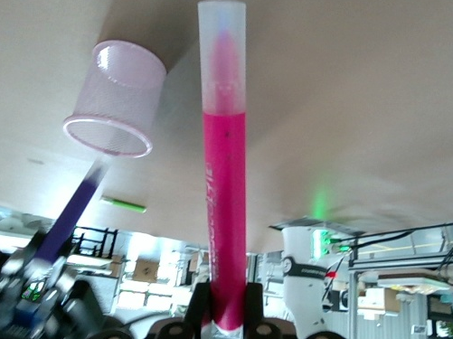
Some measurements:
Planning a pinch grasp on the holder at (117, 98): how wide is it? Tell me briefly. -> Close to 7.6 cm.
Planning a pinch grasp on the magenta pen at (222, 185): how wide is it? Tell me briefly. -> Close to 1.5 cm.
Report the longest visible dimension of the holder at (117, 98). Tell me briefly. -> Around 12.8 cm long.
